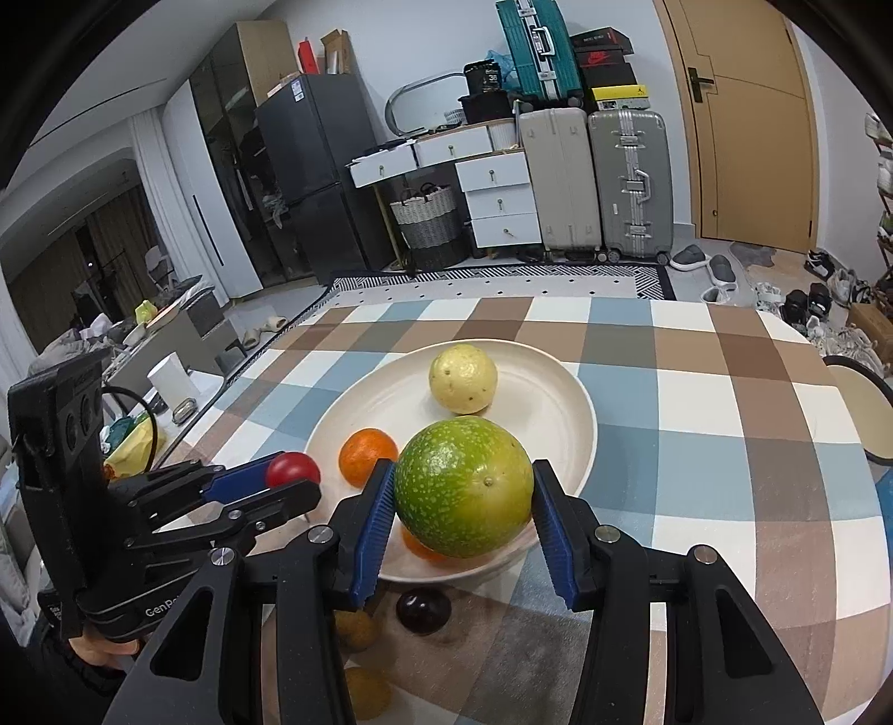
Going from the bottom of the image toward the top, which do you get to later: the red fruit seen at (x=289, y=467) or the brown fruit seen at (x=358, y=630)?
the red fruit

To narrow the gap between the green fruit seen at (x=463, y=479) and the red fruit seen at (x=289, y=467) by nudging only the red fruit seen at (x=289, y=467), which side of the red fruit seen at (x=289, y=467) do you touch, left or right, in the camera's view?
left

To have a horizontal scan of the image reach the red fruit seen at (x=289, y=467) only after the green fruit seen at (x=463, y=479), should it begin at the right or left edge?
right

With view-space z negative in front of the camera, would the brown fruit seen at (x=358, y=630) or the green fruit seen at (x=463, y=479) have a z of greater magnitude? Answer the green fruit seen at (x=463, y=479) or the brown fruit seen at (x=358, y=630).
the brown fruit

